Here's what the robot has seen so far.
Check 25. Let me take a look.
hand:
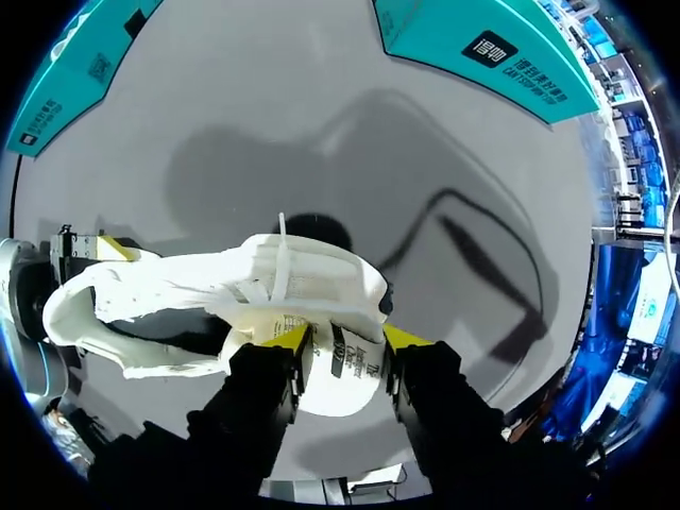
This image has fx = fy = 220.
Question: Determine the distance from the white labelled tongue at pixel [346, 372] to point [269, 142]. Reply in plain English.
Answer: Approximately 18.9cm.

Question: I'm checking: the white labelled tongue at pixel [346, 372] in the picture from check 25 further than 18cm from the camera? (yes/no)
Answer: No

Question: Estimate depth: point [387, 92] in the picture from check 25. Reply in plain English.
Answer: Depth: 19.5cm.

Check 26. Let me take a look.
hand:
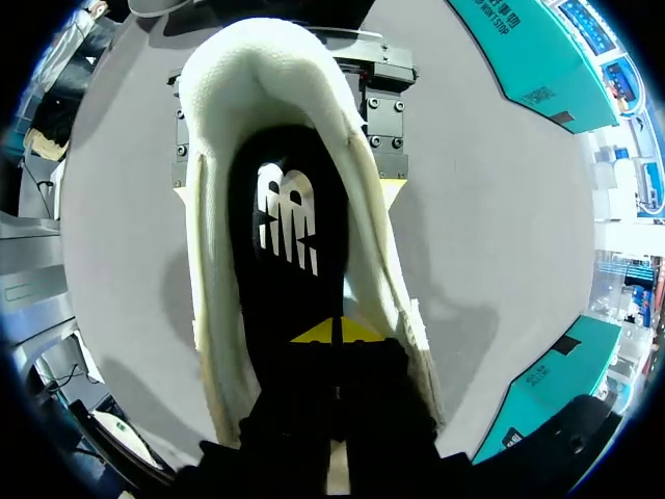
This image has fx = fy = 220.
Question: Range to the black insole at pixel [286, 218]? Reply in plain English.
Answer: I'd say 10.7cm.

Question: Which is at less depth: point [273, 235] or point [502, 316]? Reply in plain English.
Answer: Point [273, 235] is closest.

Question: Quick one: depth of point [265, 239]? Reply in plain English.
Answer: Its depth is about 10.5cm.

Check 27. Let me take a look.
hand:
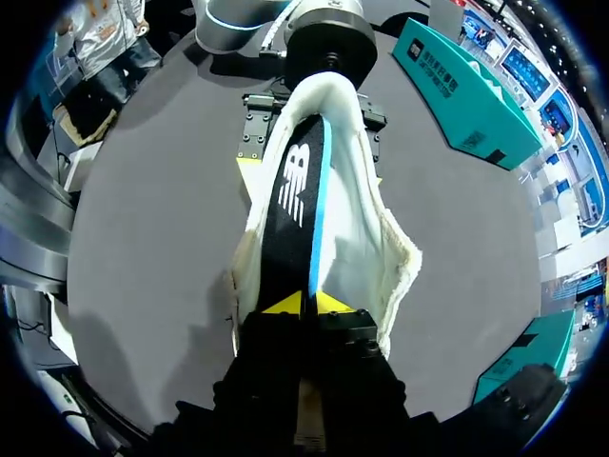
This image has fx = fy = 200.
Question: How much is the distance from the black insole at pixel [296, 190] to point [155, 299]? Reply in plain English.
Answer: The distance is about 17.6cm.

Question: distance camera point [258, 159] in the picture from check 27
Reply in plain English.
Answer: It's 14.5cm away.

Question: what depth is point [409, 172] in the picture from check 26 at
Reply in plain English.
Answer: Roughly 16.2cm.

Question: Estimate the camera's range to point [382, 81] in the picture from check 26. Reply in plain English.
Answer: Looks like 8.6cm.

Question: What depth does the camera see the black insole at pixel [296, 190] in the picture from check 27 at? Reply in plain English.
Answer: Roughly 11.7cm.

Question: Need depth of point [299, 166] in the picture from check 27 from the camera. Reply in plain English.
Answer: Its depth is about 11.9cm.

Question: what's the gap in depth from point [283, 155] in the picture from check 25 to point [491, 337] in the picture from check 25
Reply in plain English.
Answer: That's about 6.3cm.

